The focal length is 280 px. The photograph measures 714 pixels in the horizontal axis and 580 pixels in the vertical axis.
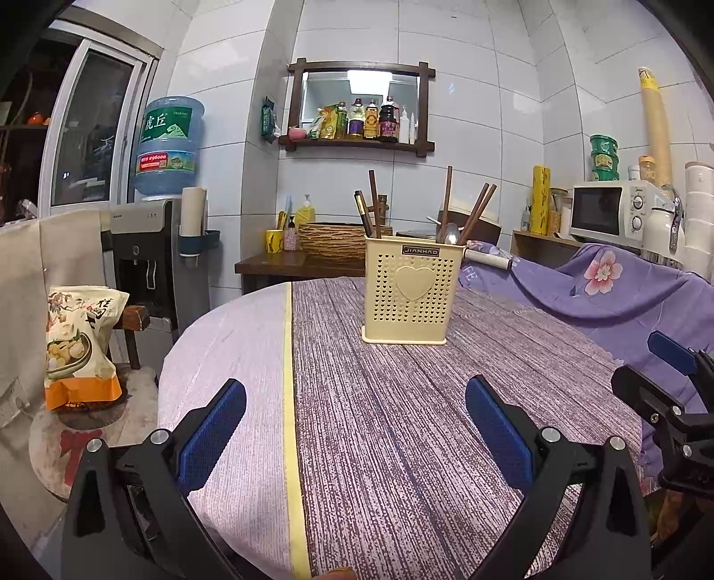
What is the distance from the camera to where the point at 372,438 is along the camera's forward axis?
22.2 centimetres

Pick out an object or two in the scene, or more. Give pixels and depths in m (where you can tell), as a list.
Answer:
- snack bag [80,344]
- metal spoon [451,233]: 0.396 m
- water dispenser [156,254]
- round table [402,424]: 0.242 m
- cream perforated utensil holder [411,292]: 0.385 m

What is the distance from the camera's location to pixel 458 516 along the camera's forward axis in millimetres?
139

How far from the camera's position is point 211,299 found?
107.4cm

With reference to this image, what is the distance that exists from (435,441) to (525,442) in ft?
0.58

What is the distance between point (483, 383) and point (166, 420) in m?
0.27

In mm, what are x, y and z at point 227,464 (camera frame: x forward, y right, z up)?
(174, -104, -132)

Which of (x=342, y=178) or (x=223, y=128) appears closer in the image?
(x=223, y=128)

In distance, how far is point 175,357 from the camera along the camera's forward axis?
0.32 m

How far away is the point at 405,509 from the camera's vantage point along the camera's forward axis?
0.15 meters

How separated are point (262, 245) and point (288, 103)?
0.80 metres

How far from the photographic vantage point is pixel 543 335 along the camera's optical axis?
0.45 m

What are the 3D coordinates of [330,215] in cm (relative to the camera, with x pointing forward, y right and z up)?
(134.1, -13.6, 42.9)

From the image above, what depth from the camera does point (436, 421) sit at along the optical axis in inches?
9.61

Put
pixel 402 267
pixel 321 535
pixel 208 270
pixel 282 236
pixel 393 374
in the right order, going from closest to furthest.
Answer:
pixel 321 535 < pixel 393 374 < pixel 402 267 < pixel 208 270 < pixel 282 236

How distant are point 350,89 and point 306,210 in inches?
28.40

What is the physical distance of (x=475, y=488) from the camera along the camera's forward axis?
0.532ft

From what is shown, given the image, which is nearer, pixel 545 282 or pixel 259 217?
pixel 545 282
